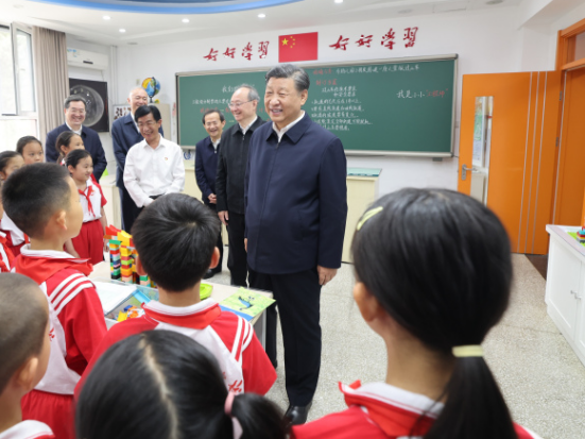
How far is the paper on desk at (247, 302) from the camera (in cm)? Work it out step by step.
Edges: (219, 304), (274, 300)
Actual size ≈ 20.6 cm
Size in the image = √((274 − 219)² + (304 − 300)²) = 55 px
Focal length ≈ 400 px
Depth = focal length × actual size ÷ size in the image = 400 × 20.6 ÷ 55 = 149.8 cm
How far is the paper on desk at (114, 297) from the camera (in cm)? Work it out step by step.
Edges: (96, 289), (136, 289)
Actual size ≈ 15.0 cm
Size in the image = 136 − 96 = 40 px
Depth = focal length × actual size ÷ size in the image = 400 × 15.0 ÷ 40 = 150.0 cm
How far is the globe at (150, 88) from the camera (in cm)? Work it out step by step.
Edges: (146, 78), (156, 94)
Actual size ≈ 26.7 cm
Size in the image = √((156 − 146)² + (94 − 78)²) = 19 px
Depth = focal length × actual size ÷ size in the image = 400 × 26.7 ÷ 19 = 562.1 cm
